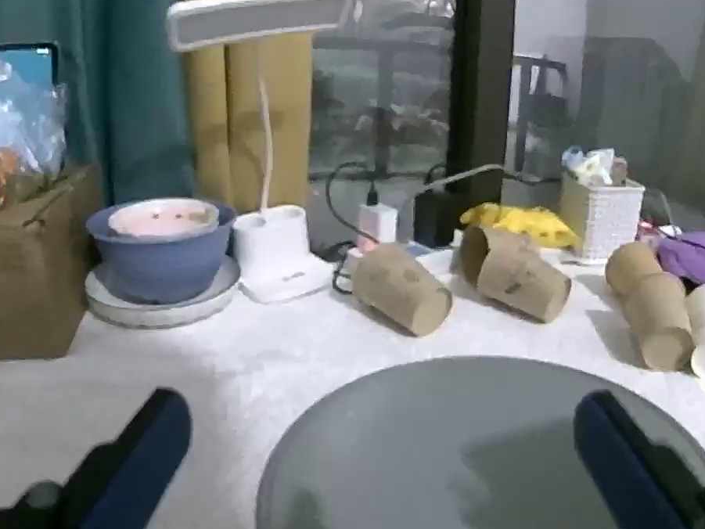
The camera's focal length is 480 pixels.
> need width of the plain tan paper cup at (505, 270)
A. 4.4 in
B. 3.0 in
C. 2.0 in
B
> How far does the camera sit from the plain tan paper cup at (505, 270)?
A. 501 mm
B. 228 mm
A
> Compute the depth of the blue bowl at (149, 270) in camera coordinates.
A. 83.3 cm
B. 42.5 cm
B
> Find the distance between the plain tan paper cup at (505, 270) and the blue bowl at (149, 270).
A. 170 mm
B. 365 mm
B
